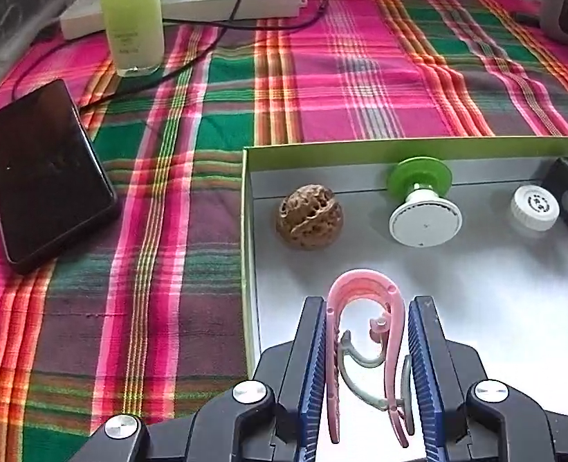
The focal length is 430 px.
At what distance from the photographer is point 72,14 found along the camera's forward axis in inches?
14.45

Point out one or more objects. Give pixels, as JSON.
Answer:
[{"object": "shallow white cardboard tray", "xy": [249, 257]}]

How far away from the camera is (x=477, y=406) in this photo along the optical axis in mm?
71

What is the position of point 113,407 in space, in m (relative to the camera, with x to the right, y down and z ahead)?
(-0.075, 0.074, 0.160)

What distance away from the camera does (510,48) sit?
13.71 inches

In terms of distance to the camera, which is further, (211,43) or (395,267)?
(211,43)

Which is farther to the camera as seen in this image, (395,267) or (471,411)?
(395,267)

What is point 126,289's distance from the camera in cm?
19.6

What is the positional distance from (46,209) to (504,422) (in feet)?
0.78

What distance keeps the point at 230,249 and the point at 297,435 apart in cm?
13.8

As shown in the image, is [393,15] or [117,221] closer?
[117,221]

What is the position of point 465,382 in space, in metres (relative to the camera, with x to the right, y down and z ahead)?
(0.036, 0.032, 0.079)

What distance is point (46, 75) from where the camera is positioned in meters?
0.33

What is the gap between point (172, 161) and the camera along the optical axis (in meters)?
0.25

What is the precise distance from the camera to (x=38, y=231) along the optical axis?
0.684ft

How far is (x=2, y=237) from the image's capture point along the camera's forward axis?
0.671ft

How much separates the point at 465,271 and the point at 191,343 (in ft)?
0.43

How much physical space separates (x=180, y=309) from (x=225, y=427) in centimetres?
11.8
